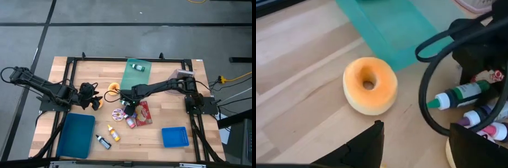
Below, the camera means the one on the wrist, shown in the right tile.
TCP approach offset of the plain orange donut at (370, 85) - 7 inches
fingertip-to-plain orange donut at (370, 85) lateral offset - 2 inches left
